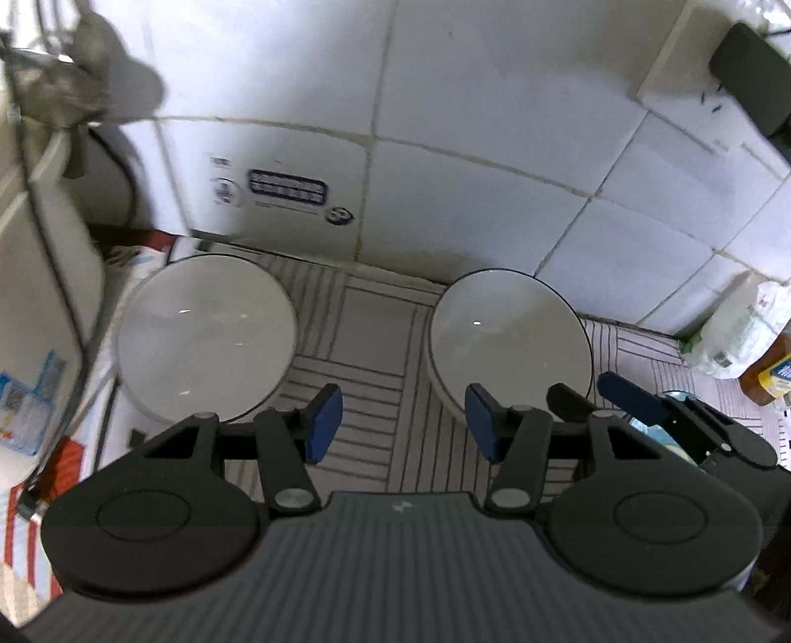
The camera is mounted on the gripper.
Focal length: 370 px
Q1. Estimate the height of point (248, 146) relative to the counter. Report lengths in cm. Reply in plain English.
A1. Its height is 9.7cm.

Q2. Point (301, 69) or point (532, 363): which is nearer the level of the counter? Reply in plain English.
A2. Point (532, 363) is lower.

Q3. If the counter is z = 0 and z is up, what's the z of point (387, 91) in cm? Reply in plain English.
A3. Its height is 15.1cm.

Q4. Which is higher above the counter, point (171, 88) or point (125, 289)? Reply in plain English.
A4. It's point (171, 88).

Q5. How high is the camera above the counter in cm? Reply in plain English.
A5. It's 24.6cm up.

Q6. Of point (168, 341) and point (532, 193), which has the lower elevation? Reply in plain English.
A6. Point (168, 341) is lower.

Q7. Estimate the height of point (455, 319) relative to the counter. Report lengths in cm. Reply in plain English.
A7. It's 4.2cm up.

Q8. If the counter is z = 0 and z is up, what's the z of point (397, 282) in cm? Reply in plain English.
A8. Its height is 0.0cm.

